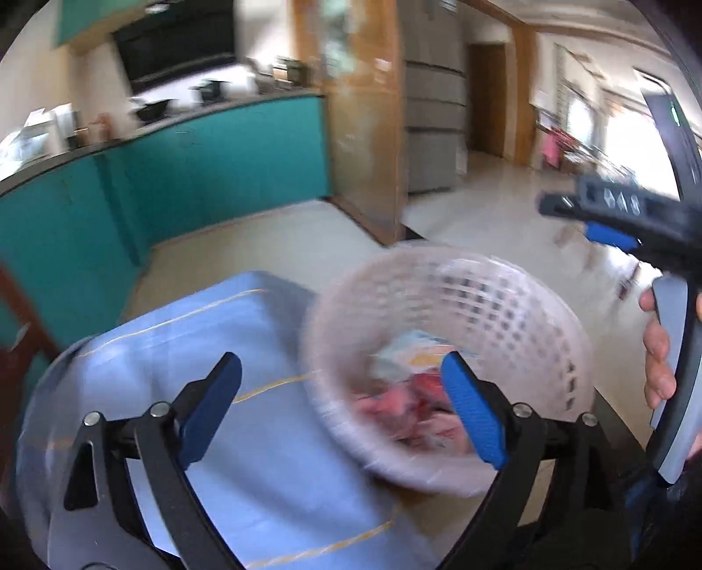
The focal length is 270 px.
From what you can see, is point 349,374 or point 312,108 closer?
point 349,374

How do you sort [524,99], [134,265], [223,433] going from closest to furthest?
[223,433] < [134,265] < [524,99]

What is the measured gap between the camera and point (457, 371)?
0.320 ft

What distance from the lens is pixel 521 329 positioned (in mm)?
281

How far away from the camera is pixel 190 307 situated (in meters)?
0.326

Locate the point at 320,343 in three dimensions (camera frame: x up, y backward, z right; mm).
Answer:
(-47, -206, -16)

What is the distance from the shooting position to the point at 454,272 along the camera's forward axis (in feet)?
1.050

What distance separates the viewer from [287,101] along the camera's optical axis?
1.326 m

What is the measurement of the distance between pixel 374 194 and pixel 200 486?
1.275 meters

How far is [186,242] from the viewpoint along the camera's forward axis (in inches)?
58.03

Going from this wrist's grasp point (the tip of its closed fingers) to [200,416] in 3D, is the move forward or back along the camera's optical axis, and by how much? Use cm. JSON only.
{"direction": "back", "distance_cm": 6.0}

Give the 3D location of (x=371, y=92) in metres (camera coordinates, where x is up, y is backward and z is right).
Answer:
(0.816, -0.945, 0.133)

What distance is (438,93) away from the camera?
1441mm

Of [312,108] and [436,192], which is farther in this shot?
[436,192]

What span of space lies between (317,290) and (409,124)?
1296 millimetres

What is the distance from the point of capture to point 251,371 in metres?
0.240

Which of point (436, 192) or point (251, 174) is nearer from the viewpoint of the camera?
point (251, 174)

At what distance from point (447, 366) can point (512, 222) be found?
181.8cm

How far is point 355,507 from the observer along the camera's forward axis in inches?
5.35

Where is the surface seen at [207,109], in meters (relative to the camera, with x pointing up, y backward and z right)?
(0.985, -1.166, -0.759)

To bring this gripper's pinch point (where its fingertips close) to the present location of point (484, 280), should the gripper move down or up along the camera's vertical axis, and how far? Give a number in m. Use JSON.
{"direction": "up", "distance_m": 0.037}

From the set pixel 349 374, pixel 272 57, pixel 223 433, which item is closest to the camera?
pixel 223 433

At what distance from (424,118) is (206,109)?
1393mm

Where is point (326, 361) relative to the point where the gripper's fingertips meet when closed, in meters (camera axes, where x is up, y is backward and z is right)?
(-0.023, -0.060, -0.010)

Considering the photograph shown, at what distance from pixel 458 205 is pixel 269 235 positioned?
128.2 cm

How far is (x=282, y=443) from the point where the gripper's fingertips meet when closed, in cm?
11.5

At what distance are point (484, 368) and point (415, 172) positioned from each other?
172.0 cm
